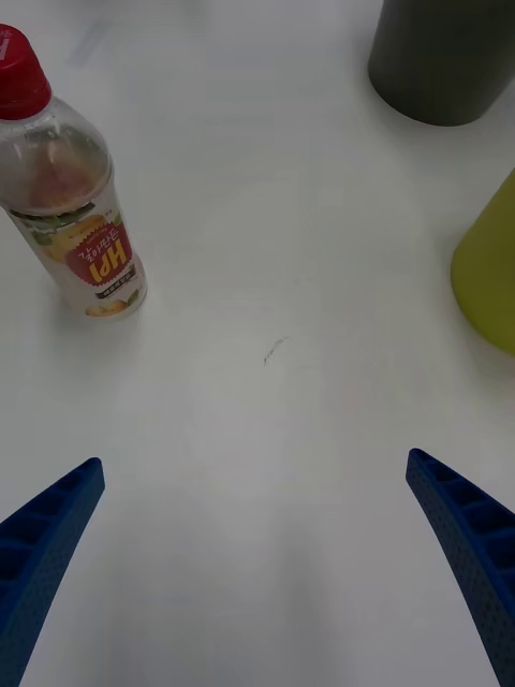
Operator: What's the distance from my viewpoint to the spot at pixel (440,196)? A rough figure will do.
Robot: 17 in
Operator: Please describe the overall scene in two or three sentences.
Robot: A clear plastic bottle with a red cap and a colourful label stands on a pale surface at the upper left. A dark grey rounded object and a yellow-green rounded object are partly visible along the right side. Two blue ribbed gripper fingers extend into view from the lower corners, with nothing held between them.
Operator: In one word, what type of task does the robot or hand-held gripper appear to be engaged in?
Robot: Manipulation
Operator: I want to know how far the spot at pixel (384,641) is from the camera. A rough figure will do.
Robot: 11 in
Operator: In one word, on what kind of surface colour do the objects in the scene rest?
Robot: White
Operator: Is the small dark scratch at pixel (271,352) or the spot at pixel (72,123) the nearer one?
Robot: the spot at pixel (72,123)
